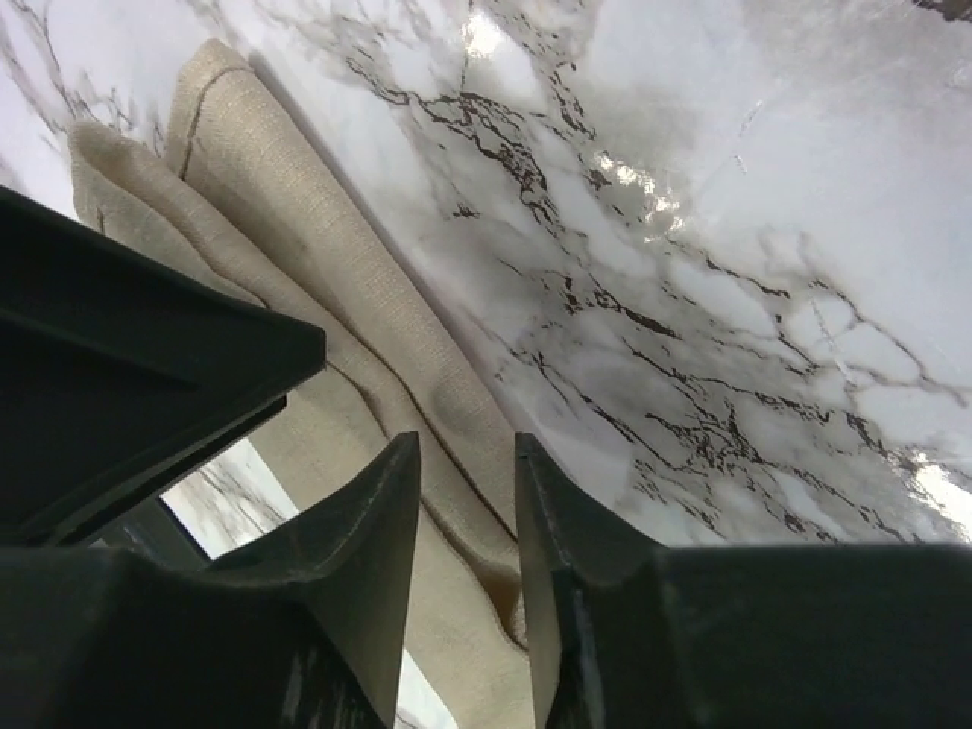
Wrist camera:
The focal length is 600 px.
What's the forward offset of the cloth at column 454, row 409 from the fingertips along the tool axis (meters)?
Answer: ~0.014 metres
